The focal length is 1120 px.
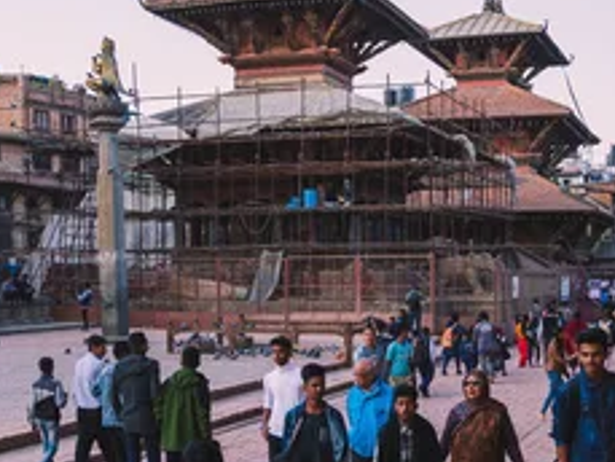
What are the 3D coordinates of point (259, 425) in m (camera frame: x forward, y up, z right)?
(15.41, -2.63, -0.65)

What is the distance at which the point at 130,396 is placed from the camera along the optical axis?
30.6ft

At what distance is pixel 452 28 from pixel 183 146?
20719 mm

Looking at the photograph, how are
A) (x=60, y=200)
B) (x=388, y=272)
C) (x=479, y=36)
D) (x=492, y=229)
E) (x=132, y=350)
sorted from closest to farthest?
(x=132, y=350) < (x=388, y=272) < (x=492, y=229) < (x=479, y=36) < (x=60, y=200)

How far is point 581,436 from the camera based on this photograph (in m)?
6.75

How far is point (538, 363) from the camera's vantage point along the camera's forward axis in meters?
24.3

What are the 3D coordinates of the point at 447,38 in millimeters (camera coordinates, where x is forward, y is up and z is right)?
(54321, 9363, 6804)

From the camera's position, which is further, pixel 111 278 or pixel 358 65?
pixel 358 65

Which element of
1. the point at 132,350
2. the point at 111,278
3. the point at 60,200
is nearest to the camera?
the point at 132,350

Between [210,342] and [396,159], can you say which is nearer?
[210,342]

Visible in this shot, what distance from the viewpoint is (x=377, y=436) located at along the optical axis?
7317 mm

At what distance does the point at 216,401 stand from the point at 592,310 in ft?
66.5

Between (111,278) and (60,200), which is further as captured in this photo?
(60,200)

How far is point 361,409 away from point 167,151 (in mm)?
32912

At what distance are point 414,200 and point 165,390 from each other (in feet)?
111

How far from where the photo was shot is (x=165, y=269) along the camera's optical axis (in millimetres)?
35529

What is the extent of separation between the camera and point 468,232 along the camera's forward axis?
140 feet

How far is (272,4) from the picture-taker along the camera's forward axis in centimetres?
4457

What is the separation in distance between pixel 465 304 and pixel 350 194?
9.15 m

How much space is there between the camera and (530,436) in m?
13.9

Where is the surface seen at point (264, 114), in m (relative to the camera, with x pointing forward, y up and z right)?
(42.46, 4.44, -1.62)

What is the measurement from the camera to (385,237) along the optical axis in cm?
3767

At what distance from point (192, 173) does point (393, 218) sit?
7.22 meters
